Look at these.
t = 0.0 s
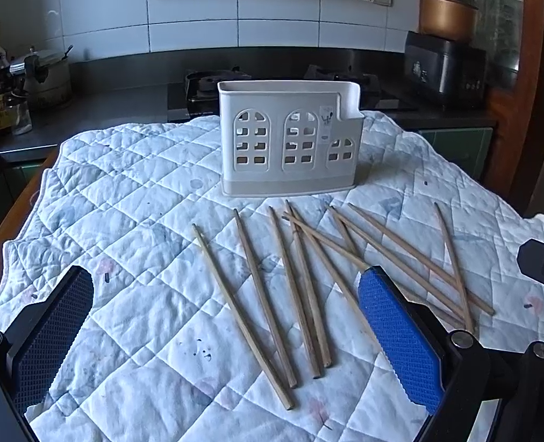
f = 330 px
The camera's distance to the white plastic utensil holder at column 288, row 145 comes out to 410 mm.
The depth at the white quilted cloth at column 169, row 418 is 198 mm.
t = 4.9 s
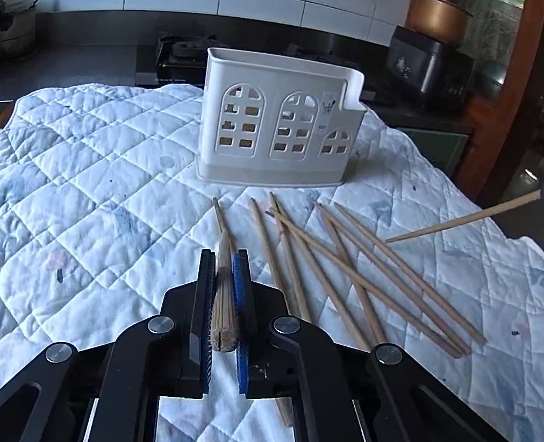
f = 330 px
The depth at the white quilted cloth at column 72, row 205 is 292 mm.
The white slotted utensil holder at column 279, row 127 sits 348 mm from the camera.
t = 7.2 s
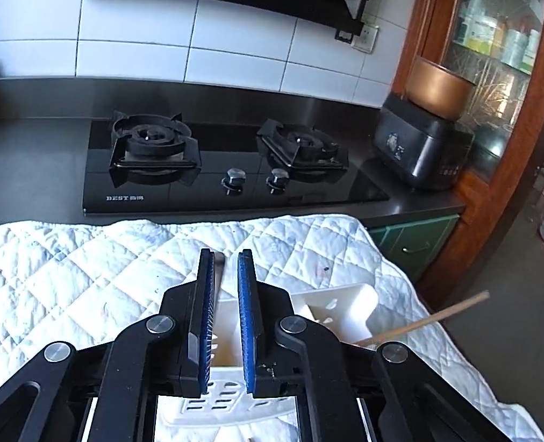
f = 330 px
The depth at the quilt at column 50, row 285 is 352 mm.
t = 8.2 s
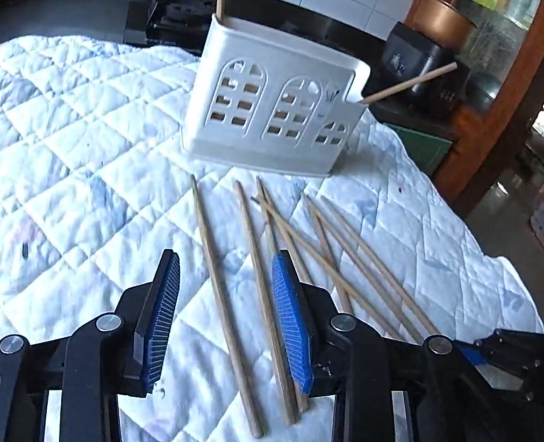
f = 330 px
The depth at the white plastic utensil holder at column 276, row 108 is 317 mm.
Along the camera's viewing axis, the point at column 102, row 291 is 203 mm out.
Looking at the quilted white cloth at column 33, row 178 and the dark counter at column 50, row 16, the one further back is the dark counter.
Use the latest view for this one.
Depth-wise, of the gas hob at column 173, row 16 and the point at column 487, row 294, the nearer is the point at column 487, row 294.
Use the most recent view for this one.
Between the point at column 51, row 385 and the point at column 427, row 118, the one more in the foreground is the point at column 51, row 385.
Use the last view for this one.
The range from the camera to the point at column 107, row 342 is 69 mm.
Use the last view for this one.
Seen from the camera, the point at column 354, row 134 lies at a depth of 552 mm.
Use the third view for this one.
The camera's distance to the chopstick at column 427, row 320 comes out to 269 mm.
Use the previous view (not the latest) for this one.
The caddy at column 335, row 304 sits 314 mm from the camera.
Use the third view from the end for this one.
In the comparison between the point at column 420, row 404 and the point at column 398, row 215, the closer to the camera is the point at column 420, row 404.
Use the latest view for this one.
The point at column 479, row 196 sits 1212 mm from the camera.
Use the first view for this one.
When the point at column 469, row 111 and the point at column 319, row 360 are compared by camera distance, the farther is the point at column 469, row 111.
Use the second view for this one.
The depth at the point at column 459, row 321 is 286 mm.
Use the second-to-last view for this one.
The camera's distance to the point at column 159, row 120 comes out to 778 mm.
